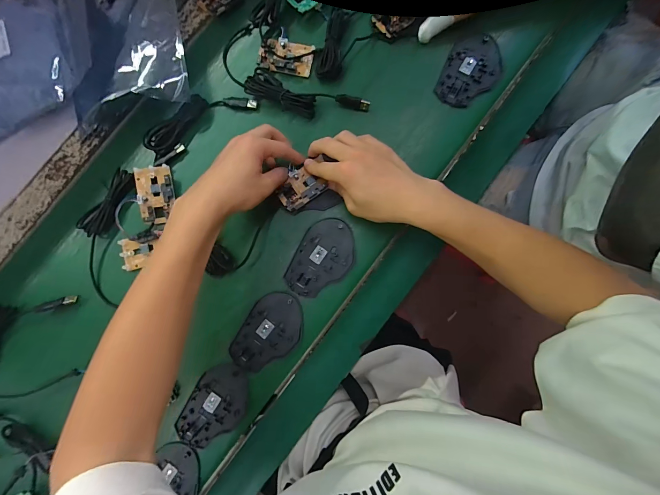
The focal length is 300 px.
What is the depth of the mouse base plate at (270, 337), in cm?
38.3
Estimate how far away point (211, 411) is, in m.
0.373
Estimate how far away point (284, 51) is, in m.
0.415
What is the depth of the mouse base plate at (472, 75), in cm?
41.2
